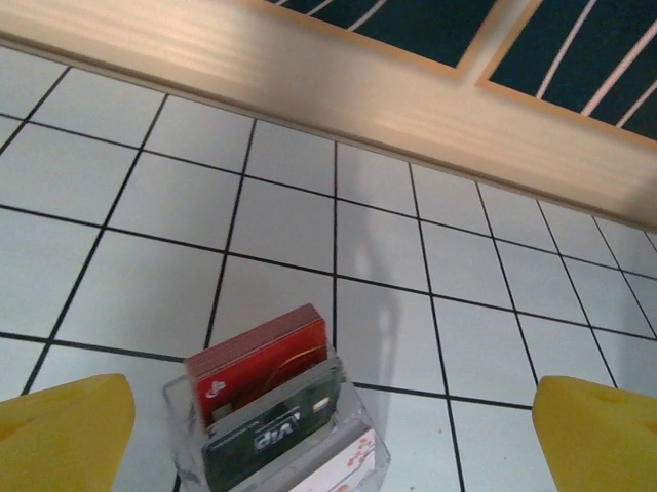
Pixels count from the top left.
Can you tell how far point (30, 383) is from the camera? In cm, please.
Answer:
24.8
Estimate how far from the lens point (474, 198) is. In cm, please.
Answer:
52.0
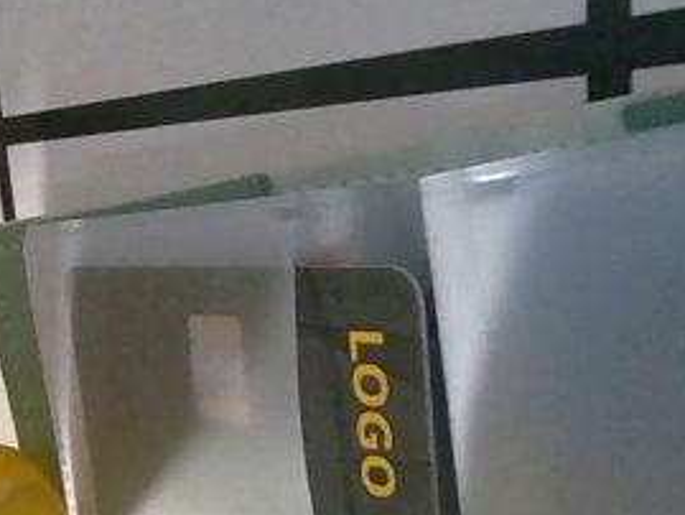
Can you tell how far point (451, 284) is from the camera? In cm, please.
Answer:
8.1
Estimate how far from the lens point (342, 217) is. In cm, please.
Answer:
8.9
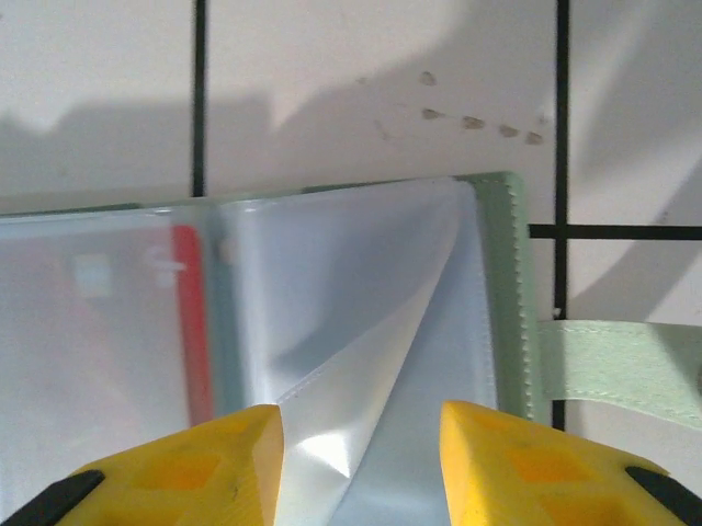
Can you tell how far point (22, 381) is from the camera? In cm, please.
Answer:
11.2
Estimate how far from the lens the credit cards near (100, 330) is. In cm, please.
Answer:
11.1
